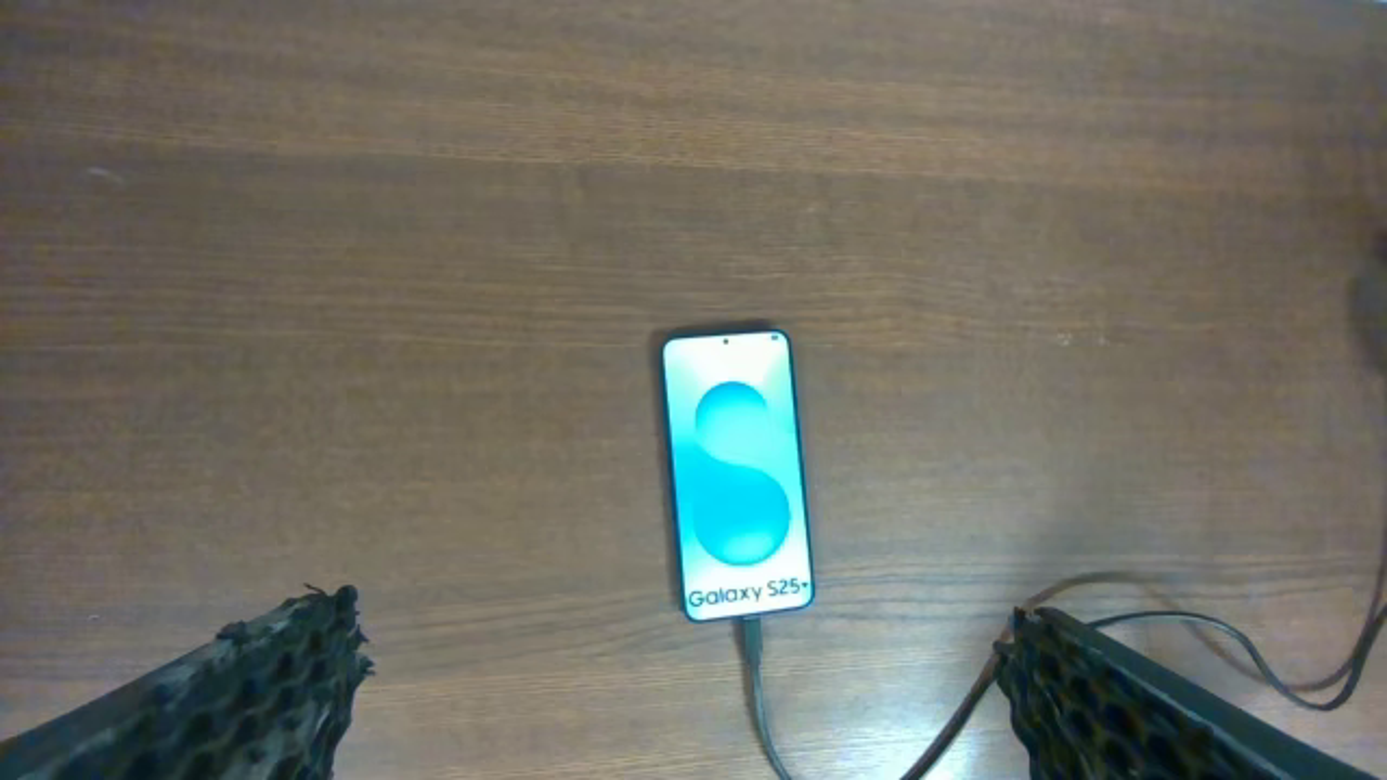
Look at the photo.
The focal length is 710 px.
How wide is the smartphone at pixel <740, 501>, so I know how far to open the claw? 7.4 centimeters.
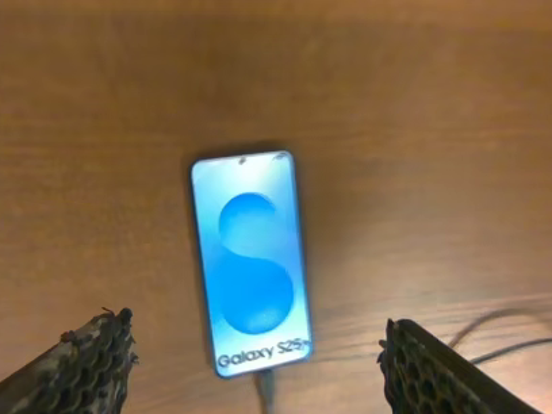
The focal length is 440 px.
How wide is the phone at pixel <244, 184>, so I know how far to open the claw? 7.5 centimeters.
